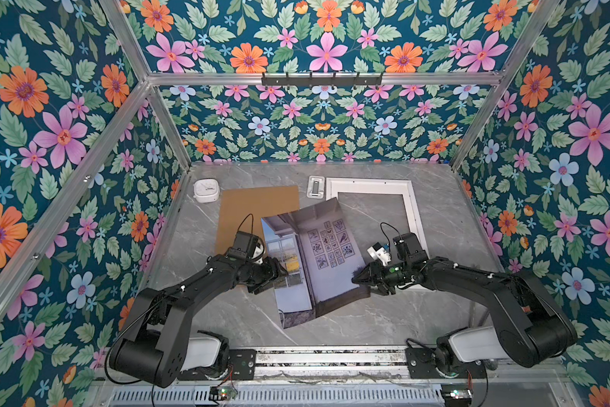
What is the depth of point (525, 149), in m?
0.877
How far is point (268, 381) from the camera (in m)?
0.732
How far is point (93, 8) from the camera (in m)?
0.735
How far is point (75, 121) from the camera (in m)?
0.687
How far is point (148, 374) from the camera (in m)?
0.416
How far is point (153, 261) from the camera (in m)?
0.990
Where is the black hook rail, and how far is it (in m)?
(286, 80), 0.929 m
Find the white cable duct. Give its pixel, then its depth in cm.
(163, 396), 71.2 cm
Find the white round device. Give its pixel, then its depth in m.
(206, 191), 1.087 m
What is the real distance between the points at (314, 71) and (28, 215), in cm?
82.5
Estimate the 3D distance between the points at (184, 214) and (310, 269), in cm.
53.3
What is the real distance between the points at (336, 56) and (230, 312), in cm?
85.7
